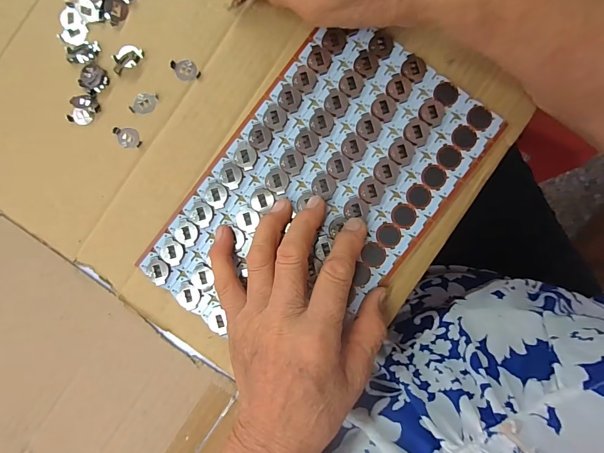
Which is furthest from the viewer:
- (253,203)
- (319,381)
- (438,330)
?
(438,330)

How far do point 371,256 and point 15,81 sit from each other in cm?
31.0

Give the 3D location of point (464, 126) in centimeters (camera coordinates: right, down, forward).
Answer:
(11.9, -7.3, 26.6)

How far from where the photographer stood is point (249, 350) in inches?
8.79

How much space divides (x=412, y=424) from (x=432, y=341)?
70 millimetres

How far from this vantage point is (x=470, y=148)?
26.6 cm

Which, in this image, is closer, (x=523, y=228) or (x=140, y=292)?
(x=140, y=292)

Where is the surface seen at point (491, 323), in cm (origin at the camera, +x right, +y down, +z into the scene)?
(14.4, 7.5, 27.8)

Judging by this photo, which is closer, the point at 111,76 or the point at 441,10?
the point at 441,10

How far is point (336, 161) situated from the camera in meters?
0.261

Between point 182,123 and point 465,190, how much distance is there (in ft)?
0.718

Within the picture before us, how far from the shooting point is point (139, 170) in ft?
0.867

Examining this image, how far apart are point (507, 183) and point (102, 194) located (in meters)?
0.461

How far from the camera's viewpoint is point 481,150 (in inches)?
10.46

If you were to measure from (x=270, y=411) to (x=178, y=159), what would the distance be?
0.621ft

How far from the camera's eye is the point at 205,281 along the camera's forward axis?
258 mm

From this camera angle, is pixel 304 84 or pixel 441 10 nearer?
pixel 441 10

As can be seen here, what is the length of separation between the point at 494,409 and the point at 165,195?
0.265m

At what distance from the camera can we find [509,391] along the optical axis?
0.771ft

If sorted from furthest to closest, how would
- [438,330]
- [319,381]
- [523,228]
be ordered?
[523,228], [438,330], [319,381]

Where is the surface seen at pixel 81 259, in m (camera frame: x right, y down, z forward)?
(-0.172, 0.026, 0.262)

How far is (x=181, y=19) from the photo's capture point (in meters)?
0.268

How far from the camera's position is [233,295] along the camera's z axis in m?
0.235
